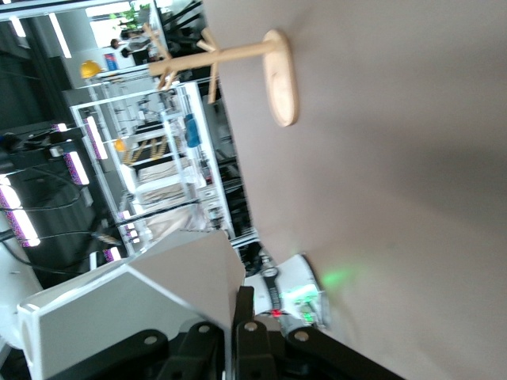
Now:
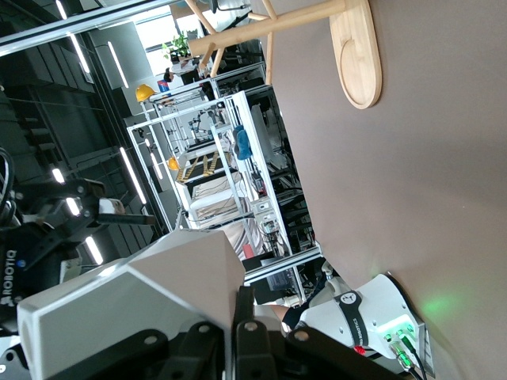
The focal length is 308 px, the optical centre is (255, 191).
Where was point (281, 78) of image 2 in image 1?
[228, 82]
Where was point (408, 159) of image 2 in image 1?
[313, 168]
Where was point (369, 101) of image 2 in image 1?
[289, 121]
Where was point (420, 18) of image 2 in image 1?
[318, 74]
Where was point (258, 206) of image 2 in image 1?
[205, 193]
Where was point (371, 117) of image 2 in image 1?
[290, 132]
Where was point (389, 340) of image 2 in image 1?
[298, 303]
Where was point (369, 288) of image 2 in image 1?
[287, 265]
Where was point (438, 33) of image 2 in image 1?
[327, 88]
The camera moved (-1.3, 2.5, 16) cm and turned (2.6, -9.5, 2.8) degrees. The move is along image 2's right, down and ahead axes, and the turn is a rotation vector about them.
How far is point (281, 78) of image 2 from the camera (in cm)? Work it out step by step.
In image 1: (228, 82)
Lens distortion: small
With the camera's turn undone = (228, 82) rotated by (-2.6, 9.5, -2.8) degrees = (274, 98)
Disparity in y = 98 − 78 = 20 px
Pixels from centre = 98 − 191 = -93 px
Depth = (focal length × move down − pixels from centre × move ahead) ÷ disparity = (308 × 2.5 − (-93) × 16) ÷ 20 = (770 − (-1488)) ÷ 20 = 2258 ÷ 20 = 112.9 cm
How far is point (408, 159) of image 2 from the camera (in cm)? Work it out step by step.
In image 1: (313, 168)
Lens distortion: small
With the camera's turn undone = (313, 168) rotated by (-2.6, 9.5, -2.8) degrees = (367, 177)
Disparity in x = 367 − 408 = -41 px
Pixels from centre = 367 − 255 = 112 px
Depth = (focal length × move right − pixels from centre × move ahead) ÷ disparity = (308 × (-1.3) − 112 × 16) ÷ (-41) = (-400.4 − 1792) ÷ (-41) = -2192.4 ÷ (-41) = 53.5 cm
